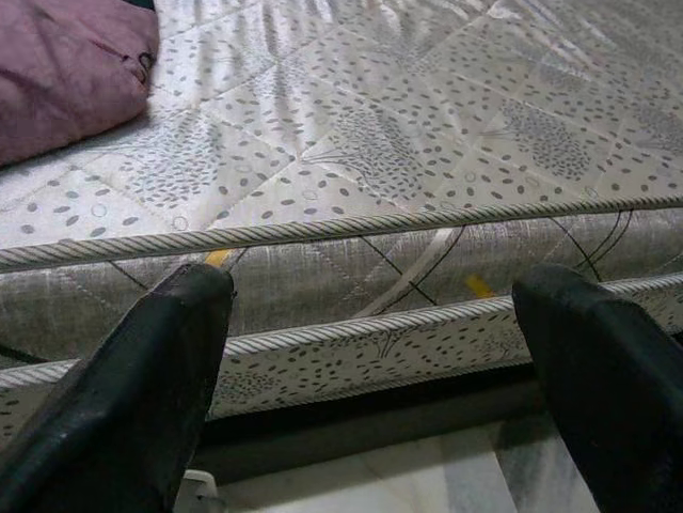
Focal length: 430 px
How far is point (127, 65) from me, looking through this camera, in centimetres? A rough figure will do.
About 32 centimetres
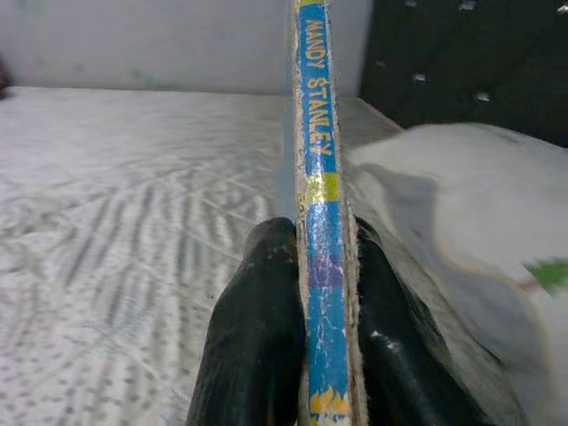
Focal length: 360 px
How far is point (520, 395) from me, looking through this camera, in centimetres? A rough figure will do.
About 36 centimetres
